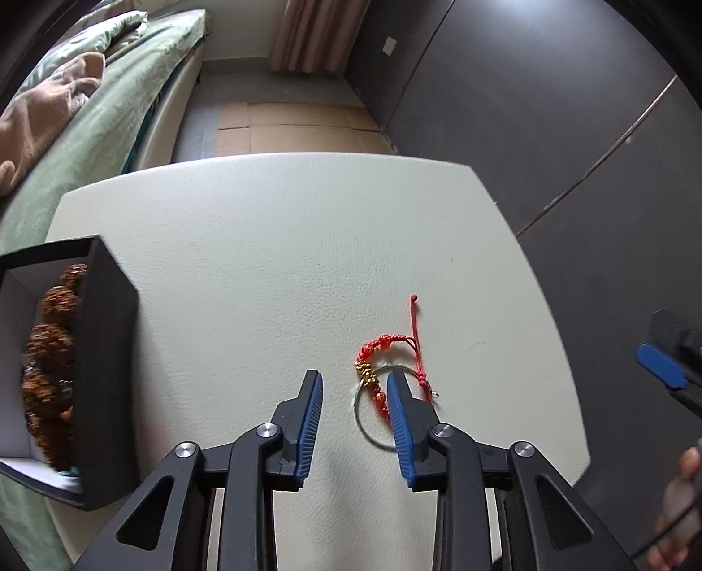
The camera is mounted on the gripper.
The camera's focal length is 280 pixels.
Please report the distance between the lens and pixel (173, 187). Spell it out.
One hundred seventy-one millimetres
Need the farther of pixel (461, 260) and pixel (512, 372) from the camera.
Pixel (461, 260)
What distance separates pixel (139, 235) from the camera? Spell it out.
One hundred forty-seven millimetres
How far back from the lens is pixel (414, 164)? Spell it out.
Two hundred fifty-eight millimetres
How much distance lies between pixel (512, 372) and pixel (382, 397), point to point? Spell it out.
One hundred thirteen millimetres
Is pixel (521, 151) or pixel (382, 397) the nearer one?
Pixel (382, 397)
